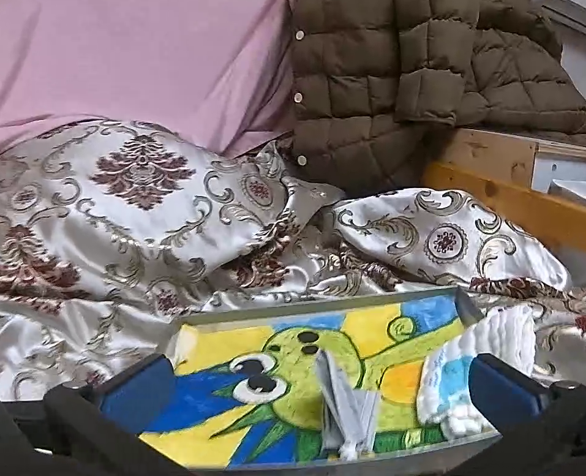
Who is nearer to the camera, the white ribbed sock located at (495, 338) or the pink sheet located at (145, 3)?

The white ribbed sock

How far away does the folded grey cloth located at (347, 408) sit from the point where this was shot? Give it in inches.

About 14.5 in

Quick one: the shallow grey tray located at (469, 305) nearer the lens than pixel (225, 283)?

Yes

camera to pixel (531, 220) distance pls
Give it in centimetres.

About 63.0 cm

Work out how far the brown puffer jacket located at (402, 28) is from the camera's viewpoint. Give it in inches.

About 32.2 in

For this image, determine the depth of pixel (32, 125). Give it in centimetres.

About 84.6 cm

